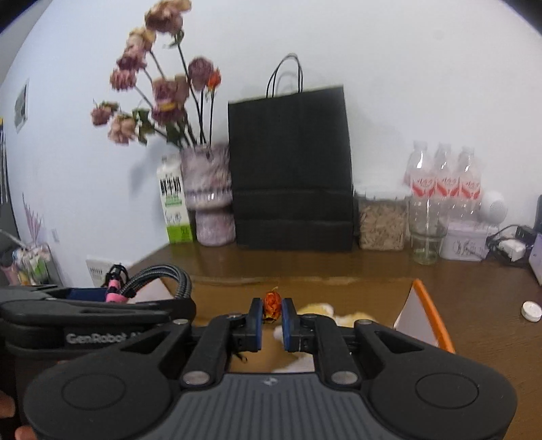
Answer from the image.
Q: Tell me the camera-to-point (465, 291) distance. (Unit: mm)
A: 312 millimetres.
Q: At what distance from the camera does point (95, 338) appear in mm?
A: 100 millimetres.
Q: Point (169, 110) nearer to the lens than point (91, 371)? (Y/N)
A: N.
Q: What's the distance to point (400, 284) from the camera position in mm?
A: 249 millimetres.
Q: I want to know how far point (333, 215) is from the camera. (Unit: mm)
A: 489 millimetres.
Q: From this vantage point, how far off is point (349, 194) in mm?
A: 463 millimetres.
